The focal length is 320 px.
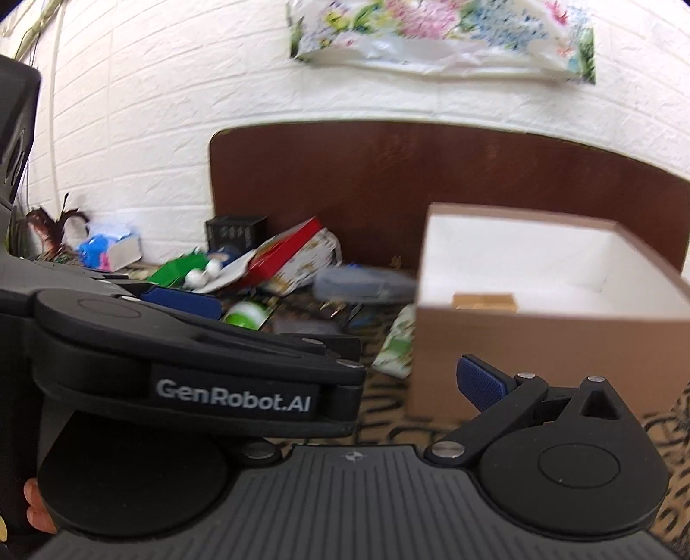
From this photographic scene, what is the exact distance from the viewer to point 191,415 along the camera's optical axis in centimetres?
5.6

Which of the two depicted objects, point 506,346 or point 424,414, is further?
point 424,414

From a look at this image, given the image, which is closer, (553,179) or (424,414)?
(424,414)

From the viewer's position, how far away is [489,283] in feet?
1.47

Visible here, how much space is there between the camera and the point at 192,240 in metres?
0.57

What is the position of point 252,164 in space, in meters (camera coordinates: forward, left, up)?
(0.476, 0.162, 0.188)

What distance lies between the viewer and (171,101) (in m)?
0.46

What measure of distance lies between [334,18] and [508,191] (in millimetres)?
336

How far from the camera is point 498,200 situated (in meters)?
0.41

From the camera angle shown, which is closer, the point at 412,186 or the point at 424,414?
the point at 424,414

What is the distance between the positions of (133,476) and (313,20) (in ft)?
1.57

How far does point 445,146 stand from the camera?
1.302 ft

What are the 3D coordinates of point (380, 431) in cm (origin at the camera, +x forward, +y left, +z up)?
(24.4, -2.2, -12.2)

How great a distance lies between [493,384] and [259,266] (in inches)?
10.44

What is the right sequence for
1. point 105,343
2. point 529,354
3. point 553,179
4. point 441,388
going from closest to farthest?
1. point 105,343
2. point 529,354
3. point 441,388
4. point 553,179

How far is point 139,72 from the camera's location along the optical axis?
17.55 inches

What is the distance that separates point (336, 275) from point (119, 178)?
584 millimetres

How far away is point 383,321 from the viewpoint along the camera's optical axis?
391mm

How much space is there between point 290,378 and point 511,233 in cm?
42.4

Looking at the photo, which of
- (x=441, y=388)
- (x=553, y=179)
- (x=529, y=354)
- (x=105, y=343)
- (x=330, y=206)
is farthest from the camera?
(x=330, y=206)

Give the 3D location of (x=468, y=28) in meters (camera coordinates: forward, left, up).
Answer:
(0.306, -0.151, 0.333)

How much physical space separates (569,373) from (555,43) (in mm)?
396

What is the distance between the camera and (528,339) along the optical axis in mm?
194
